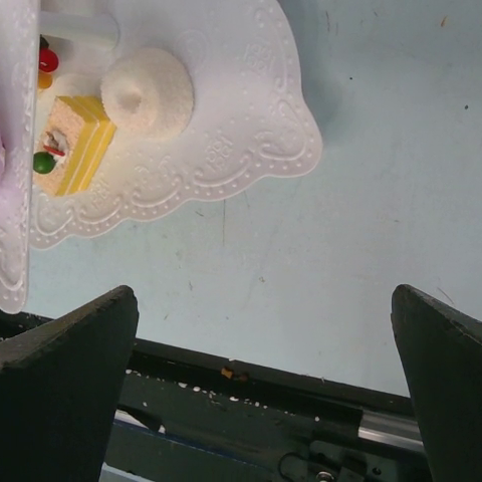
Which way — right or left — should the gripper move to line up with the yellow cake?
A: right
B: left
B
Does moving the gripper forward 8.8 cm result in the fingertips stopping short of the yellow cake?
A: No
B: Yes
B
